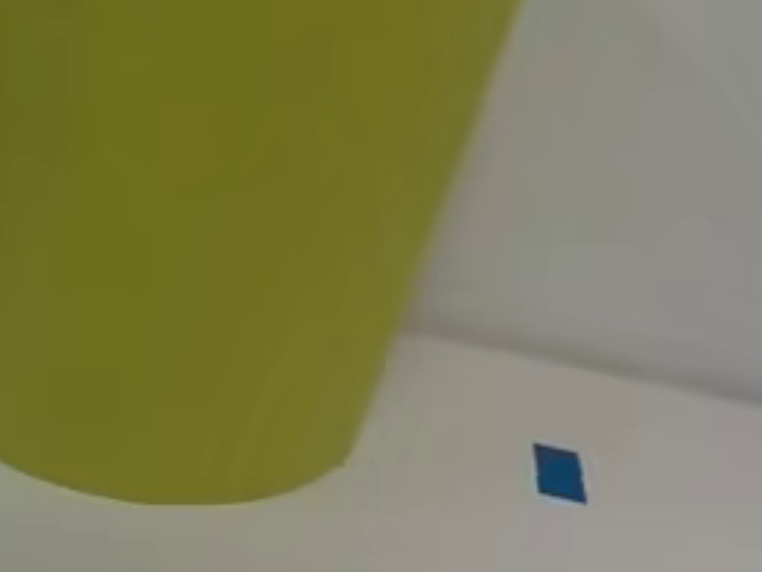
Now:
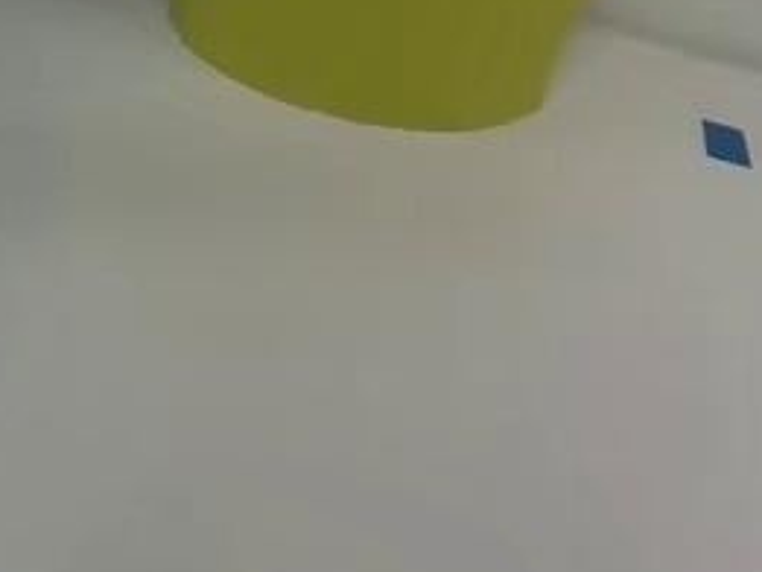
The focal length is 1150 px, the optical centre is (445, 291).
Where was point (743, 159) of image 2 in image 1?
[579, 490]
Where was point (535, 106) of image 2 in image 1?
[349, 451]
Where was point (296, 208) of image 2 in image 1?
out of view
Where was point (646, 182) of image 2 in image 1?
[474, 539]
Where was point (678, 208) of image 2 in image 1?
out of view
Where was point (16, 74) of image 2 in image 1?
out of view
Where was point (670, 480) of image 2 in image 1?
out of view
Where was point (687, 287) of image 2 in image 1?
out of view
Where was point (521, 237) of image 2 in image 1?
out of view
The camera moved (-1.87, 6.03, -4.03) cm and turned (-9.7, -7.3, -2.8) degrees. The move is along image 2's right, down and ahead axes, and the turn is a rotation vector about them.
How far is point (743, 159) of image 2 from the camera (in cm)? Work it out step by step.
In image 1: (579, 490)
Lens distortion: small
With the camera's turn undone = (579, 490) rotated by (9.7, 7.3, 2.8) degrees = (722, 305)
Shift in y = 305 − 159 = 146 px
Pixels from centre = 305 − 291 = 14 px
Depth = (focal length × move down − pixels from centre × move ahead) / shift = (1150 × 6.03 − 14 × (-4.03)) / 146 = (6934.5 − (-56.42)) / 146 = 6990.92 / 146 = 47.9 cm
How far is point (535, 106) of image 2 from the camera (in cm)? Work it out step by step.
In image 1: (349, 451)
Lens distortion: small
With the camera's turn undone = (349, 451) rotated by (9.7, 7.3, 2.8) degrees = (493, 254)
Shift in y = 254 − 106 = 148 px
Pixels from centre = 254 − 291 = -37 px
Depth = (focal length × move down − pixels from centre × move ahead) / shift = (1150 × 6.03 − (-37) × (-4.03)) / 148 = (6934.5 − 149.11) / 148 = 6785.39 / 148 = 45.8 cm
